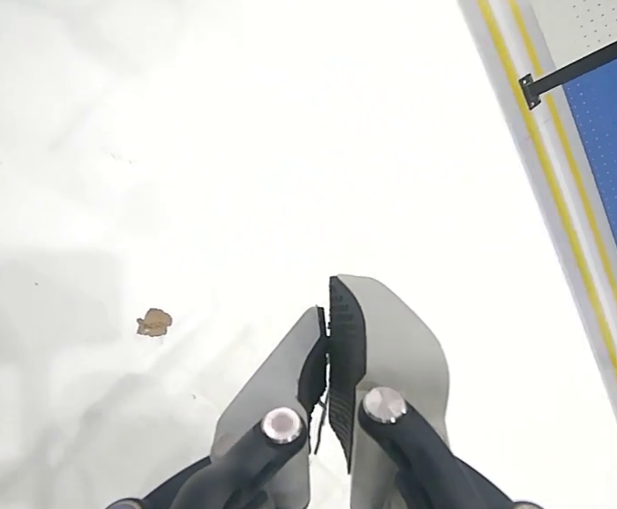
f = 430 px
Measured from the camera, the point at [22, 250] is 156 mm away.
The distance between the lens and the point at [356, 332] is 97 mm.
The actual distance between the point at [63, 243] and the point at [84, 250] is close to 7 mm.
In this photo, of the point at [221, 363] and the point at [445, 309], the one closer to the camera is the point at [221, 363].
